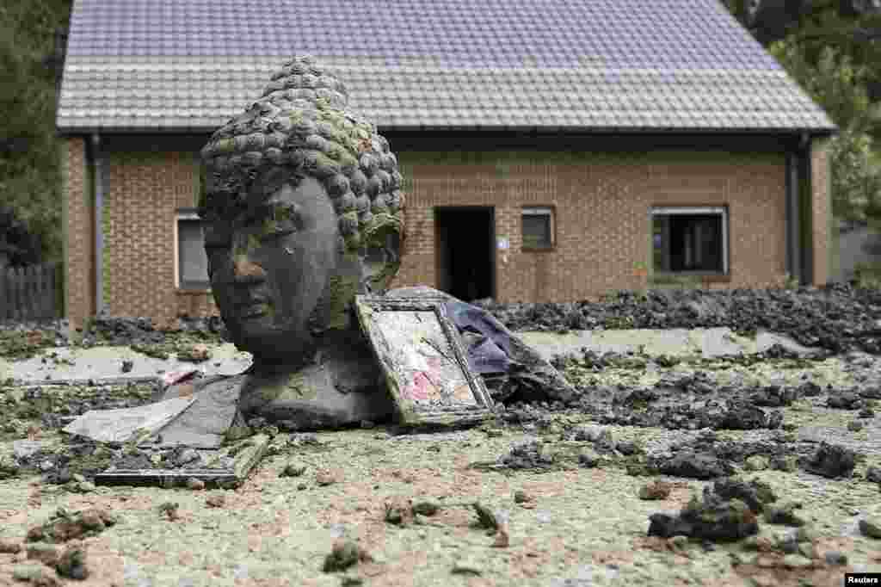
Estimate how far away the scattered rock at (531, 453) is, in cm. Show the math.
Edge pixels: (501, 459), (554, 458)
True span ≈ 24.9 cm
Span in pixels = √((554 − 501)² + (459 − 458)²) = 53 px
Focal length ≈ 1030 px
Depth = focal length × true span ÷ span in pixels = 1030 × 24.9 ÷ 53 = 483.9 cm
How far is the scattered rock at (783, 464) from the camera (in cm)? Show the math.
Edge pixels: (770, 464), (797, 464)
True span ≈ 12.0 cm
Span in pixels = 797 − 770 = 27 px
Depth = focal length × true span ÷ span in pixels = 1030 × 12.0 ÷ 27 = 457.8 cm
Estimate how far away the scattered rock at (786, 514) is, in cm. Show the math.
Edge pixels: (764, 513), (800, 508)
True span ≈ 12.6 cm
Span in pixels = √((800 − 764)² + (513 − 508)²) = 36 px
Depth = focal length × true span ÷ span in pixels = 1030 × 12.6 ÷ 36 = 360.5 cm
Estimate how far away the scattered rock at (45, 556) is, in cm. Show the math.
Edge pixels: (25, 548), (57, 559)
True span ≈ 11.4 cm
Span in pixels = √((57 − 25)² + (559 − 548)²) = 34 px
Depth = focal length × true span ÷ span in pixels = 1030 × 11.4 ÷ 34 = 345.4 cm
